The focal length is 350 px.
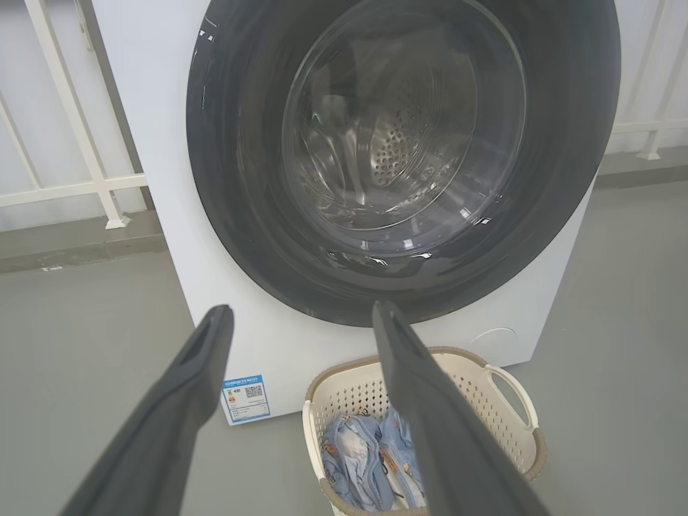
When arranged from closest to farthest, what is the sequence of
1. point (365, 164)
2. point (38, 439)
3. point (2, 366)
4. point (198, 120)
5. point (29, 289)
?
1. point (198, 120)
2. point (365, 164)
3. point (38, 439)
4. point (2, 366)
5. point (29, 289)

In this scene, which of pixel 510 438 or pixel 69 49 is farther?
pixel 69 49

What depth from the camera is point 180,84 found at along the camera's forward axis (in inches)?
12.73

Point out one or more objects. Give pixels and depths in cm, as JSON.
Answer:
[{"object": "door", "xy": [242, 214], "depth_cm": 38.5}]

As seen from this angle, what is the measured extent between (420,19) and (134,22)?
285 mm

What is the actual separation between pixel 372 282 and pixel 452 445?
40.6cm

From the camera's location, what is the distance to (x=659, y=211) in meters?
1.32

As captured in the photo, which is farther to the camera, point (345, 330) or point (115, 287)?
point (115, 287)

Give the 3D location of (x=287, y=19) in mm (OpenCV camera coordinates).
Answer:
(-51, -218, 313)

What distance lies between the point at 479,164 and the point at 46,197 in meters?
1.19

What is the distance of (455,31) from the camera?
0.39m

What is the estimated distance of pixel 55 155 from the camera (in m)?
0.94

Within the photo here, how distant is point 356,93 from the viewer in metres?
0.42

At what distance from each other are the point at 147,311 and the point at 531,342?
872mm

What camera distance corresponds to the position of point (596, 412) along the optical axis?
2.125 ft

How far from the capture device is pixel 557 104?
0.42m

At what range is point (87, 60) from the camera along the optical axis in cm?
83.6

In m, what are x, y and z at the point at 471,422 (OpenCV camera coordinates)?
(0.026, 0.034, 0.076)
